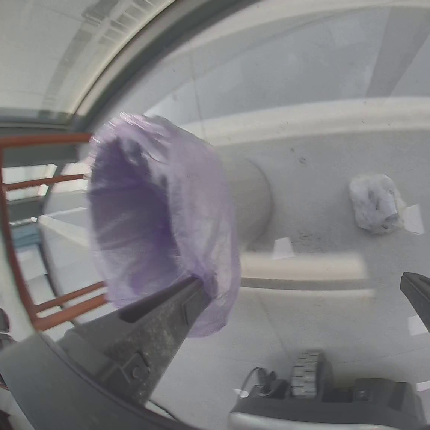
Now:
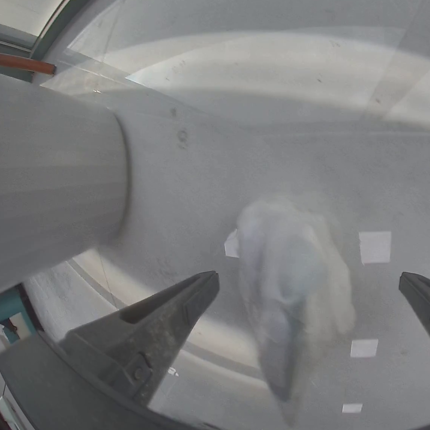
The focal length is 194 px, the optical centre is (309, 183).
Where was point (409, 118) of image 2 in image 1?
[392, 107]
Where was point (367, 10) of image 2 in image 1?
[366, 67]
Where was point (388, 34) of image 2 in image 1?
[377, 76]
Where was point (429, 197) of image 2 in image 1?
[408, 133]
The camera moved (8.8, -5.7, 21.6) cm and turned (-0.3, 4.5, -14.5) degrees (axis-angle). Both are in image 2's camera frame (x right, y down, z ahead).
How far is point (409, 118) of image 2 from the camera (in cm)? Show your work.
Same point in image 1: (392, 107)
Lens distortion: too large to triangulate
Depth by eye ~ 11.6 cm
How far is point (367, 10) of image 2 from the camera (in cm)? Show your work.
Same point in image 1: (366, 67)
Lens distortion: too large to triangulate
Depth by eye ~ 11.3 cm
